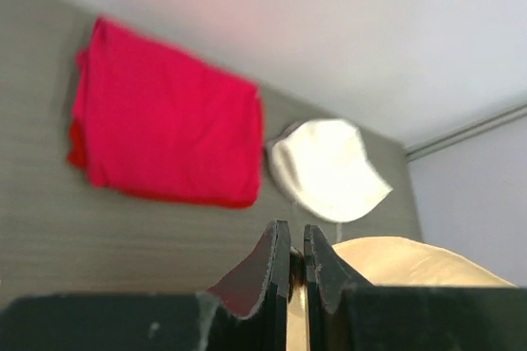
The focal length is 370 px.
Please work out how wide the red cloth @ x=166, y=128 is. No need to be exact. ~27 centimeters
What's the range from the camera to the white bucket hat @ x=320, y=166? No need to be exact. ~72 centimeters
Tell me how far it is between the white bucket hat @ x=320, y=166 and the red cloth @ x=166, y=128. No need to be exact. ~31 centimeters
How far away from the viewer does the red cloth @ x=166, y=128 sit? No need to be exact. ~50 centimeters
